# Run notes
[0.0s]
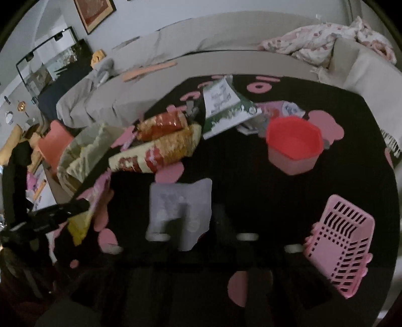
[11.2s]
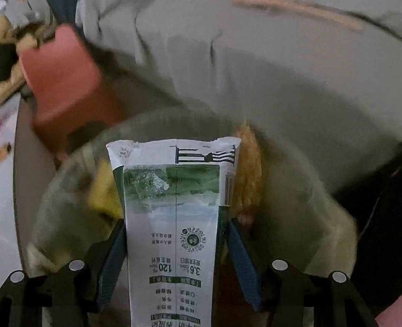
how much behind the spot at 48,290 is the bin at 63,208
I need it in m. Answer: 0.087 m.
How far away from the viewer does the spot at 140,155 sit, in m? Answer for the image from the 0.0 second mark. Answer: 0.206 m.
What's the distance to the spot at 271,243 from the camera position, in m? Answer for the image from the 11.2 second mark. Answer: 0.142 m.
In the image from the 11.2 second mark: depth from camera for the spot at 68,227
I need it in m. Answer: 0.138 m.
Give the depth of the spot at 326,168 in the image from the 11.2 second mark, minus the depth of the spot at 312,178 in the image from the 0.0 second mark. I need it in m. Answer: 0.253 m.
